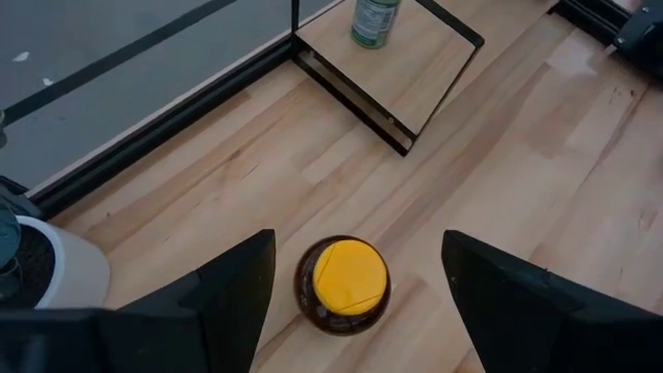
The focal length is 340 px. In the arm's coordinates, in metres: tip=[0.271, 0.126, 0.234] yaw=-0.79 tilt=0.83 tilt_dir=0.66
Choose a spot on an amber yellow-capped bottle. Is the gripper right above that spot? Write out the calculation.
Amber yellow-capped bottle: at (342, 287)
Going straight down, the gripper lands at: (328, 301)
Gap right in the picture ≈ 0.008 m
Gap up in the picture ≈ 0.009 m
Picture right, in the arm's axes = (cos(yaw), sin(yaw)) = (cos(-0.79), sin(-0.79)) = (0.704, -0.710)
Picture up, in the arm's axes = (-sin(yaw), cos(yaw)) = (0.710, 0.704)
Move = gap right × picture right + gap up × picture up = 0.008 × (0.704, -0.710) + 0.009 × (0.710, 0.704) = (0.012, 0.001) m
New position = tip + move = (0.271, 0.126) + (0.012, 0.001) = (0.283, 0.127) m
Distance to move = √(0.012² + 0.001²) = 0.012 m
Lined up (within 0.02 m)? 0.012 < 0.02, so yes
